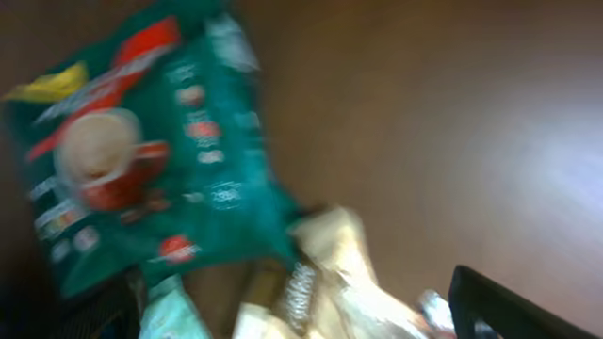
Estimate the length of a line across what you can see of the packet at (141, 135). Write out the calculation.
Actual size ~ 19.6 cm
Opposite edges: (115, 33), (176, 273)
Size in pixels = sqrt((176 - 115)**2 + (273 - 33)**2) = 248 px
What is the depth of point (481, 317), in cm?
7.9
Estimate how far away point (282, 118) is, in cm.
25.9
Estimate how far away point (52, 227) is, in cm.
22.4
